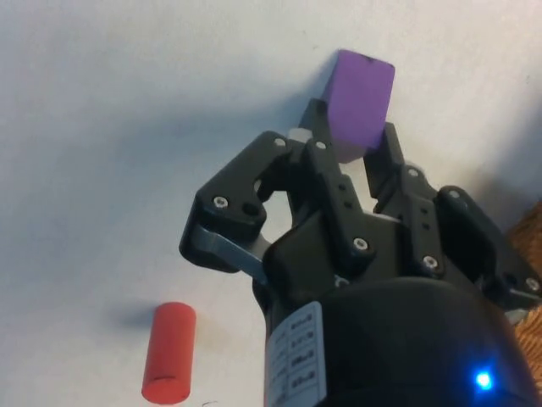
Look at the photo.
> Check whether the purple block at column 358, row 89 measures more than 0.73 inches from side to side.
Yes.
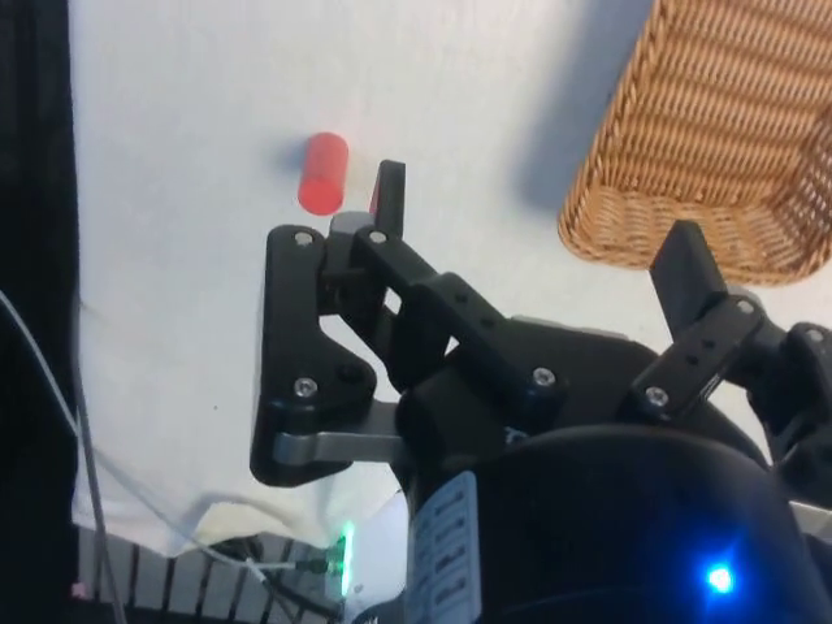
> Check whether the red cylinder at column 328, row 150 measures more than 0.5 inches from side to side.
Yes.
